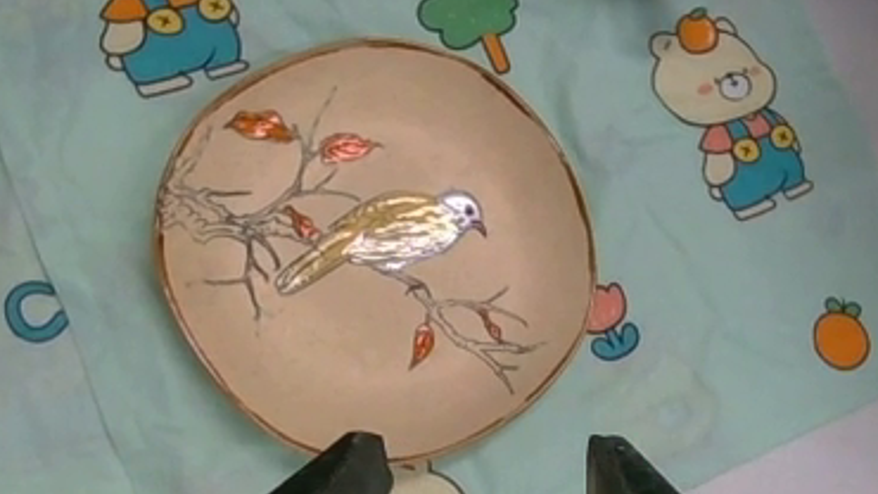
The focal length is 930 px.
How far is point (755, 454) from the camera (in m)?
0.480
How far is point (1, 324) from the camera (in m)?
0.394
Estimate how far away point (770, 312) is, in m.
0.497
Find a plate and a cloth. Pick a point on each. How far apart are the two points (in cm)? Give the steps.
Plate: pixel (376, 248), depth ≈ 43.8 cm
Cloth: pixel (729, 343), depth ≈ 48.7 cm
Offset across the image ≈ 18.3 cm
Depth offset = 48.7 - 43.8 = 4.9 cm
Total distance = √(offset across the image² + depth offset²) = √(18.3² + 4.9²) = 18.9 cm
